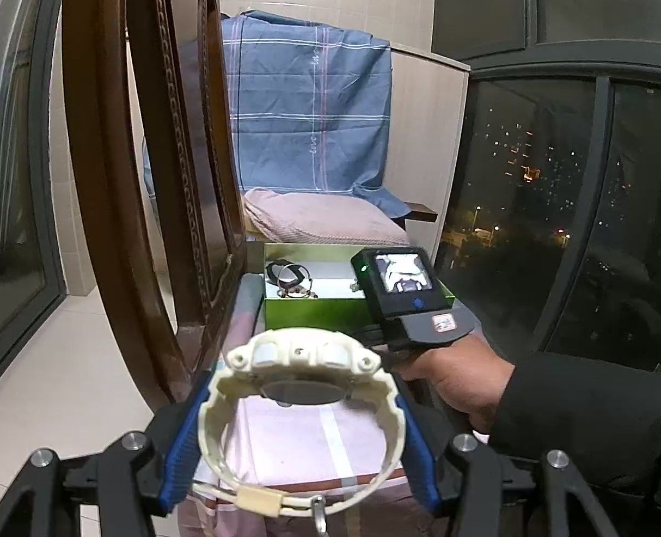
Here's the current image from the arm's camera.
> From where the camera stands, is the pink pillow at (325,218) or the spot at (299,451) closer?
the spot at (299,451)
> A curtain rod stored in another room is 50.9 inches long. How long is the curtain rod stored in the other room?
The curtain rod is 50.9 inches long.
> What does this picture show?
A gripper holds a cream-white wristwatch in front of an open green box, while a hand on the right holds a black device with a small screen.
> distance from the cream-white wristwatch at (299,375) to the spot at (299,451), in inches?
~9.7 inches
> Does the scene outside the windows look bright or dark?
Dark, with scattered lights
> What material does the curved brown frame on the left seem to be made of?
Wood
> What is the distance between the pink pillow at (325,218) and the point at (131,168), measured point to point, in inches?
~23.5 inches
